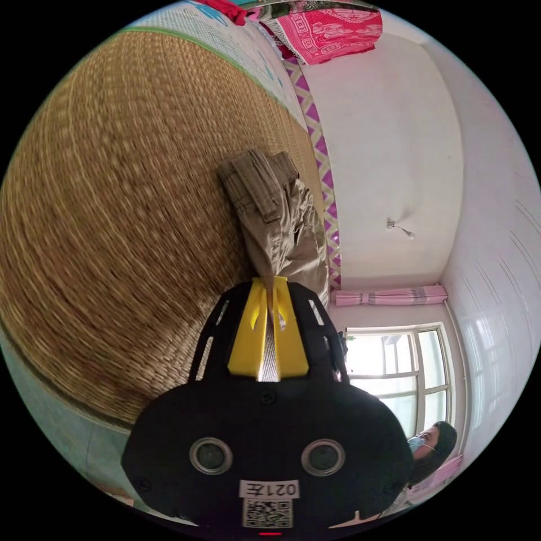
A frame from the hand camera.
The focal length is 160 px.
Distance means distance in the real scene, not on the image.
How much distance lies between point (385,206) and point (230,216), point to point?
Answer:
Around 2.69 metres.
In this picture, how far from the camera is point (387,332)?
Answer:
Looks like 2.58 metres.
How far is point (149,275) from me, looking through this camera?
Answer:
Point (149,275) sits about 0.13 metres away.
Quick check: how far is point (387,332) from point (333,159)?
Answer:
My estimate is 3.20 metres.
